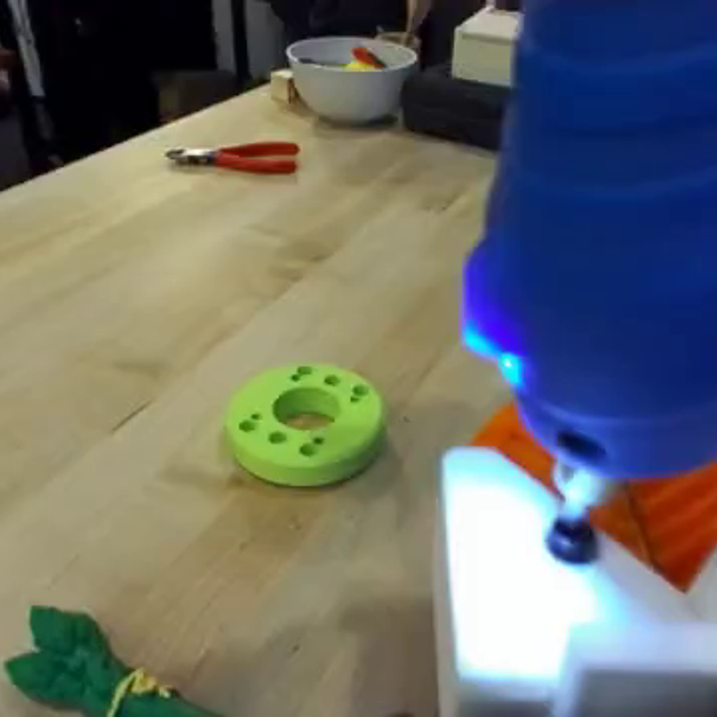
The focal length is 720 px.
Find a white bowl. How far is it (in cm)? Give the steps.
Location: (351, 76)
Edges: (293, 80), (403, 80)
Size in the image = 403 - 293 = 110 px
Physical size ≈ 12.5 cm
Distance from the camera = focal length × physical size / size in the image = 720 × 12.5 / 110 = 81.8 cm
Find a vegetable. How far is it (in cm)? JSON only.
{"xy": [96, 668], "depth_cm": 28.3}
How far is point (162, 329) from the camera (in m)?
0.499
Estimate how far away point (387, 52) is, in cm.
89.1
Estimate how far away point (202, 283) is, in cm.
55.1
